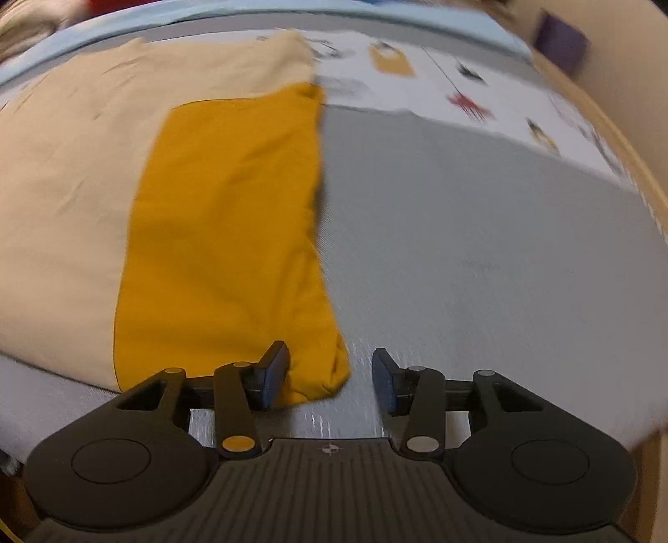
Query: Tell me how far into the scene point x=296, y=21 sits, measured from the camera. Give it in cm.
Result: 45.7 cm
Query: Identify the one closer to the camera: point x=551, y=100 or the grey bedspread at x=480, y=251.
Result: The grey bedspread at x=480, y=251
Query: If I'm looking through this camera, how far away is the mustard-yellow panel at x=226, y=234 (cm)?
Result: 16.0 cm
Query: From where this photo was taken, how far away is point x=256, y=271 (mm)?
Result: 156 mm
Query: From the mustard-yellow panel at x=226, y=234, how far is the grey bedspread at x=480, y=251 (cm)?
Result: 17.5 cm
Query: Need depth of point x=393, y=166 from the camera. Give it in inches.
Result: 9.7 in
